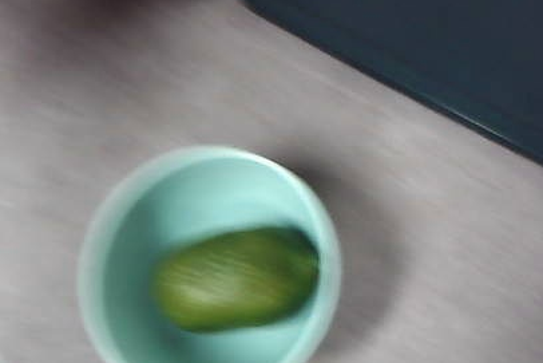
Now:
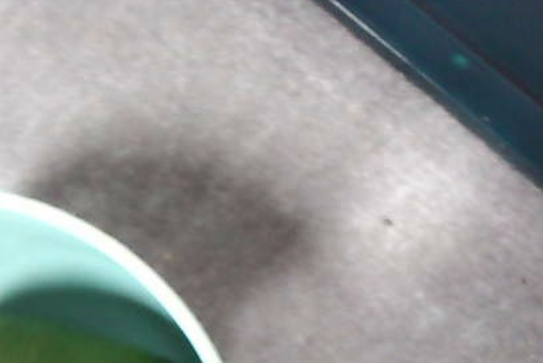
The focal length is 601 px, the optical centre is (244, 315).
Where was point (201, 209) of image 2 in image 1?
[303, 158]
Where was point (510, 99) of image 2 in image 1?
[437, 88]
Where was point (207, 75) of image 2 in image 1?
[303, 101]
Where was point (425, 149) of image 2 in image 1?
[404, 116]
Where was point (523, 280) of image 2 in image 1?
[458, 165]
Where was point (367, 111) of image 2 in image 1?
[376, 105]
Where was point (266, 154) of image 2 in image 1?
[332, 129]
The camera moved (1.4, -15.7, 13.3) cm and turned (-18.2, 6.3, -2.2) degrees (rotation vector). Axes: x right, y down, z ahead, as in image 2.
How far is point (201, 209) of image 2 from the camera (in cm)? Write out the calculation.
Match in image 1: (303, 158)
Lens distortion: small
With the camera's turn undone = (303, 158) rotated by (18.2, -6.3, 2.2) degrees = (251, -70)
Shift in y = -70 - 209 = -279 px
Pixels from centre = -70 - 315 = -385 px
Depth = (focal length × move down - pixels from centre × move ahead) / shift = (601 × (-15.7) - (-385) × 13.3) / (-279) = (-9435.7 - (-5120.5)) / (-279) = -4315.2 / (-279) = 15.5 cm
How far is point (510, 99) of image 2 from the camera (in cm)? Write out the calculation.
Match in image 1: (437, 88)
Lens distortion: small
With the camera's turn undone = (437, 88) rotated by (18.2, -6.3, 2.2) degrees = (410, -148)
Shift in y = -148 - 99 = -247 px
Pixels from centre = -148 - 315 = -463 px
Depth = (focal length × move down - pixels from centre × move ahead) / shift = (601 × (-15.7) - (-463) × 13.3) / (-247) = (-9435.7 - (-6157.9)) / (-247) = -3277.8 / (-247) = 13.3 cm
